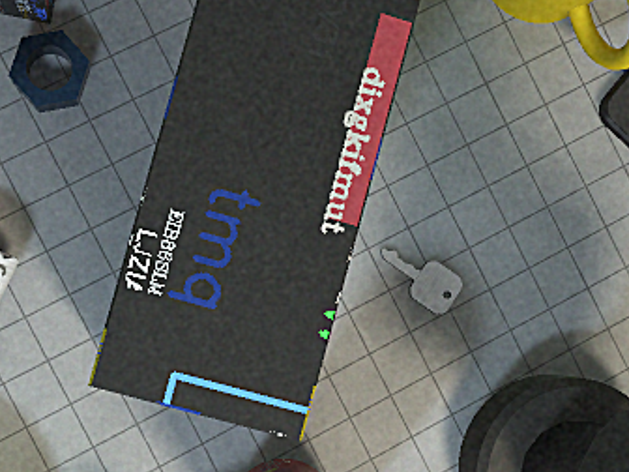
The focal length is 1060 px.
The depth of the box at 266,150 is 11.9 inches.
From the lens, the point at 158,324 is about 11.6 inches away.
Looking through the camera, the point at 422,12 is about 20.9 inches away.
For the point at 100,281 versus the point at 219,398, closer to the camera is the point at 219,398.
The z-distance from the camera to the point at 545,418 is 19.4 inches.
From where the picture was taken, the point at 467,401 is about 20.6 inches away.
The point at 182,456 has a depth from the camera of 19.6 inches.
